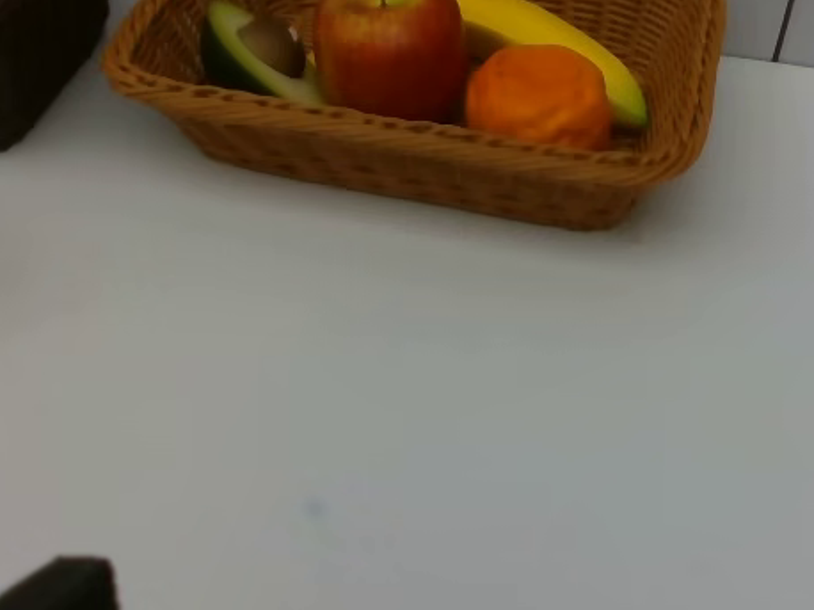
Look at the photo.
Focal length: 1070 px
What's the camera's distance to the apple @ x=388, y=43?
That's 52.2 centimeters.
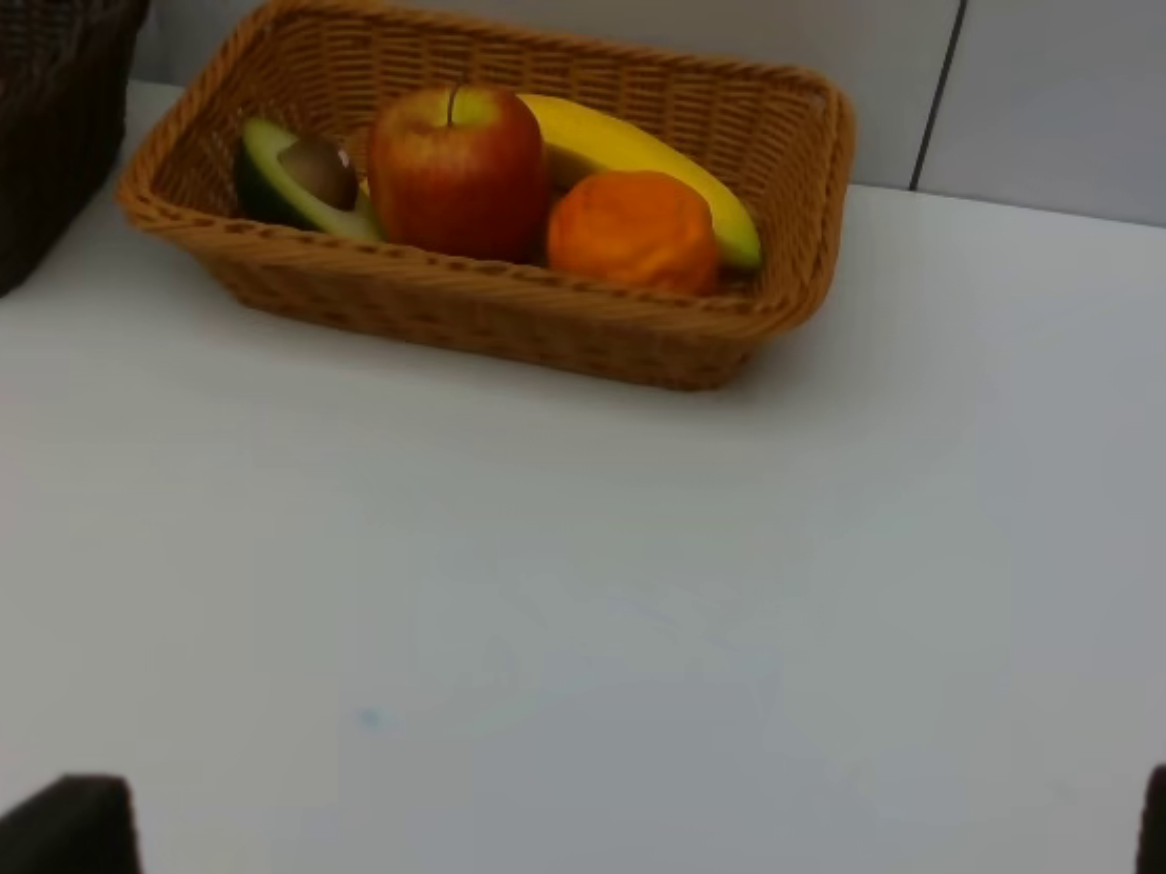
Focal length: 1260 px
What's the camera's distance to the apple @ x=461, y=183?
That's 52.7 centimeters.
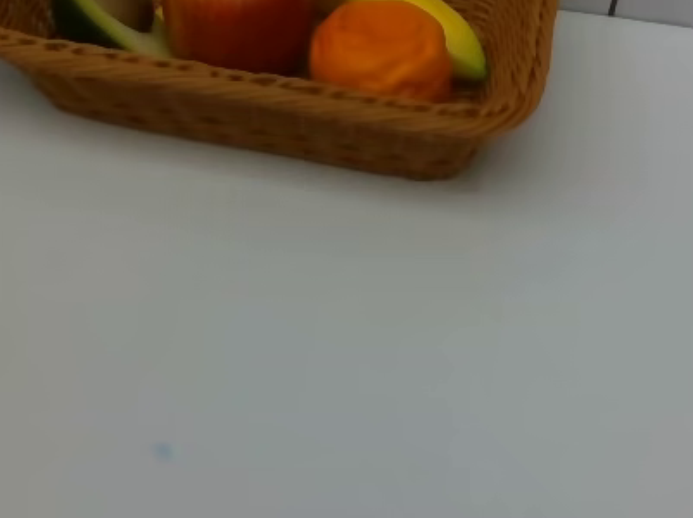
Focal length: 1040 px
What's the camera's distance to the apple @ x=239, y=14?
That's 52.8 centimeters.
